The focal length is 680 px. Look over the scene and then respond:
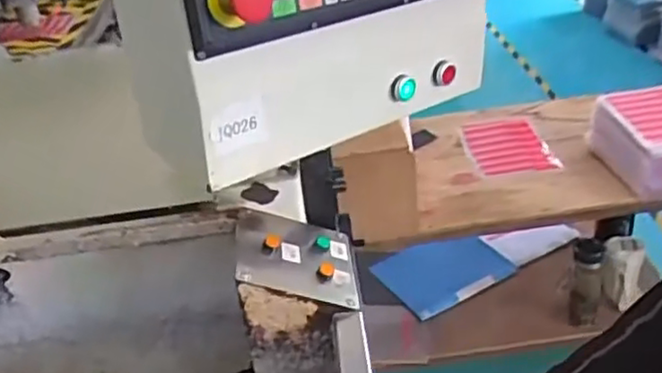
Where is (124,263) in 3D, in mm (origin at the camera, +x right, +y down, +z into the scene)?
(-231, 86, 763)

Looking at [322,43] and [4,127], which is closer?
[322,43]

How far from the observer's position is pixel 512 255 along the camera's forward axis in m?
1.724

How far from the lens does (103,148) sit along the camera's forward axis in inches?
53.91

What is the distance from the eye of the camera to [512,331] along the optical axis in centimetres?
154.0

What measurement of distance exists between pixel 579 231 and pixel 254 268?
3.895 ft

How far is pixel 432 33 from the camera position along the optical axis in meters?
0.784

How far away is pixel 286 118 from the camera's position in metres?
0.708

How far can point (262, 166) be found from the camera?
710mm

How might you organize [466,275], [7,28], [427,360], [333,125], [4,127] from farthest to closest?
1. [7,28]
2. [466,275]
3. [427,360]
4. [4,127]
5. [333,125]

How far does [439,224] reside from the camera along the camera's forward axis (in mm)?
1347

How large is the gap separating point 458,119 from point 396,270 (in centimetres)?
40.3

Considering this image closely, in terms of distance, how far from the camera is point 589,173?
4.765 feet

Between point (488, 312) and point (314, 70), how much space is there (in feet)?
3.459

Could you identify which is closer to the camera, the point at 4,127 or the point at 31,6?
the point at 4,127

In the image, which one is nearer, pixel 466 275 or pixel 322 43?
pixel 322 43

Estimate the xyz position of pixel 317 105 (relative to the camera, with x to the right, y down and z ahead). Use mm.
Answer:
(-14, -86, 727)

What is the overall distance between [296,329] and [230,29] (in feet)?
0.988

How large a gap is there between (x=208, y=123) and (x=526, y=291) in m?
1.158

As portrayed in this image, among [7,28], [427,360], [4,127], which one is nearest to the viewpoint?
[4,127]

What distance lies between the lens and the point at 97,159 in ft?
4.559

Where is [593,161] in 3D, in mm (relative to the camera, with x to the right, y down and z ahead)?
(568, -53, 1475)

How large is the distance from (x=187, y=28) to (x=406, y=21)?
0.858 ft
